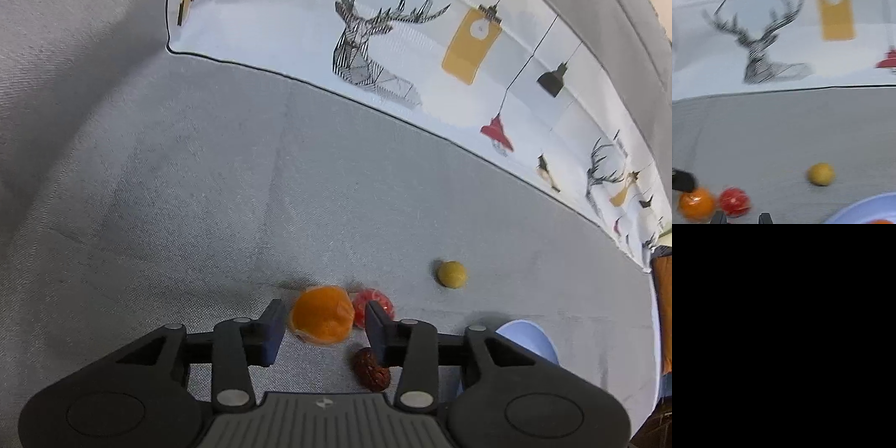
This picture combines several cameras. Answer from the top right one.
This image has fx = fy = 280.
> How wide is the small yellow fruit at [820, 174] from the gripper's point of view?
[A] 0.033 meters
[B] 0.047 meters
A
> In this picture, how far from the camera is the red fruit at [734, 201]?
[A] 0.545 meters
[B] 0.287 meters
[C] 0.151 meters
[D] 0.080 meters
B
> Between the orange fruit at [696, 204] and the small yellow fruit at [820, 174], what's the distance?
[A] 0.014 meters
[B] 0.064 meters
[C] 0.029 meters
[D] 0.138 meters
D
